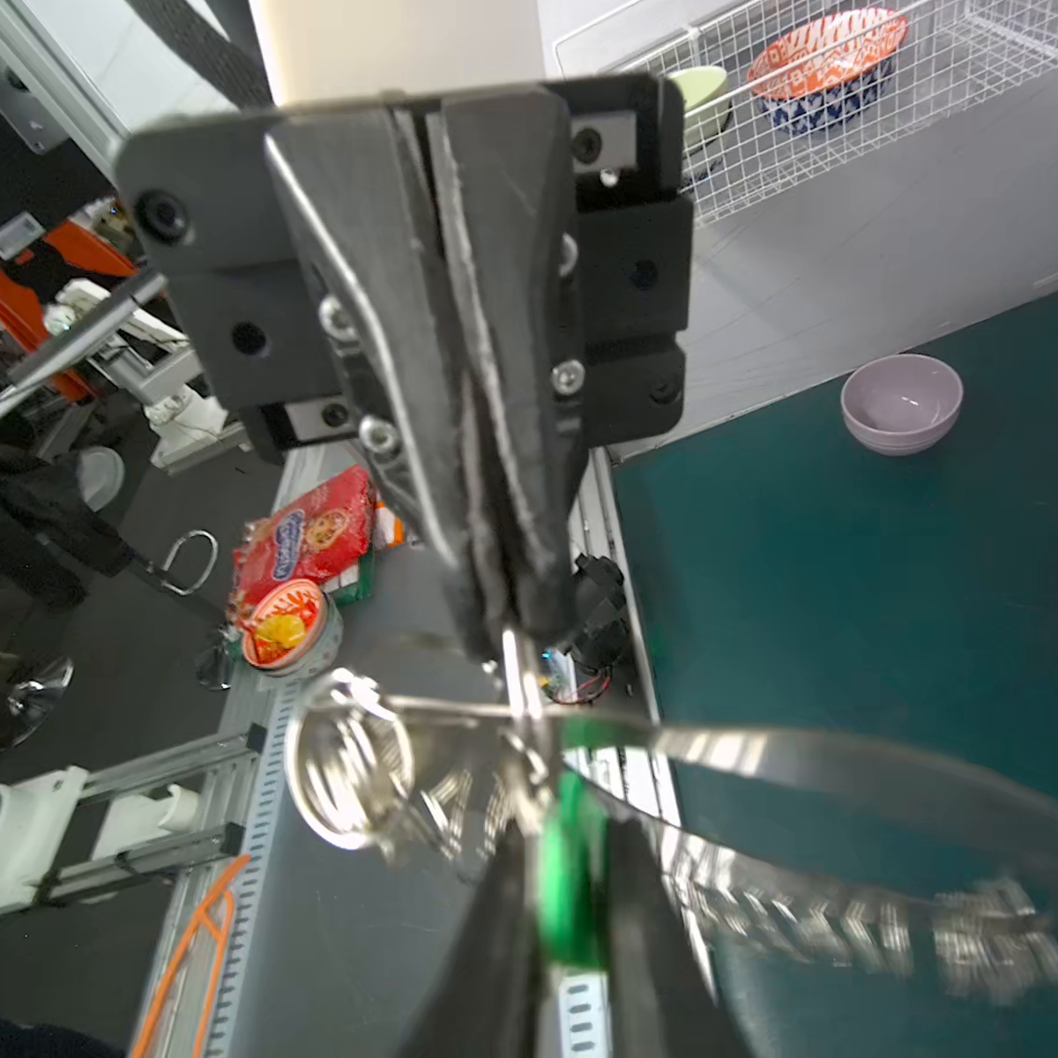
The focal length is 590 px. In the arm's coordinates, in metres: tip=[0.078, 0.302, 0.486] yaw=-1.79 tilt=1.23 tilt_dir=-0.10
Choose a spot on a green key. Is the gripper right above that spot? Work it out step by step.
Green key: at (565, 897)
Where the gripper would land: (781, 1053)
Gap right in the picture: about 0.004 m
Gap up in the picture: about -0.008 m (as if seen from straight overhead; perspective puts the point's pixel above the landing spot)
Picture right, in the arm's axes = (cos(yaw), sin(yaw)) = (cos(-1.79), sin(-1.79)) = (-0.217, -0.976)
Picture up, in the arm's axes = (-sin(yaw), cos(yaw)) = (0.976, -0.217)
Move = gap right * picture right + gap up * picture up = 0.004 * (-0.217, -0.976) + (-0.008) * (0.976, -0.217) = (-0.009, -0.002) m
Target = tip + move = (0.078, 0.302) + (-0.009, -0.002) = (0.069, 0.300) m
Length of the move = sqrt((-0.009)^2 + (-0.002)^2) = 0.009 m
Lined up (within 0.02 m)? 0.009 < 0.02, so yes
